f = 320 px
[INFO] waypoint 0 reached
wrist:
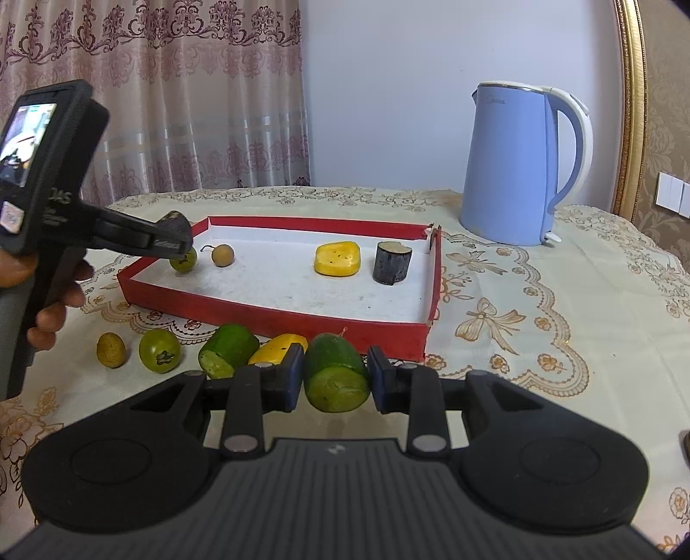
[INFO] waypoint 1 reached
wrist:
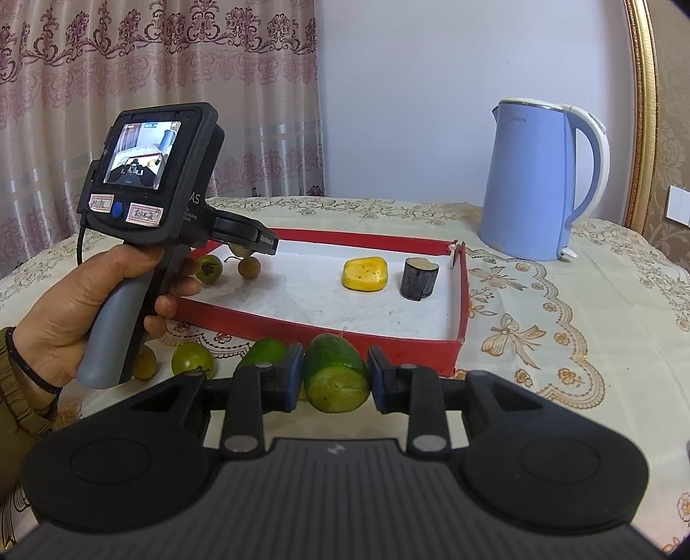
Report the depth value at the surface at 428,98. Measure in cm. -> Approximately 102.3 cm.
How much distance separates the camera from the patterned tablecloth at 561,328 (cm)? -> Approximately 26.3 cm.
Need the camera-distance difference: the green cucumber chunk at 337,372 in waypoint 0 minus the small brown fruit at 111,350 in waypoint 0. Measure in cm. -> Approximately -9.2 cm.
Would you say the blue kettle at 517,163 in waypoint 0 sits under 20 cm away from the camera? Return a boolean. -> False
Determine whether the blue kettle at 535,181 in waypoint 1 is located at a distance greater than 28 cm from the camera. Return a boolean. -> True
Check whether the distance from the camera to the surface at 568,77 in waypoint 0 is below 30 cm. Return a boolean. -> False
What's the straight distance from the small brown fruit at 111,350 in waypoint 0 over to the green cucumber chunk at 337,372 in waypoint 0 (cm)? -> Approximately 20.3 cm.
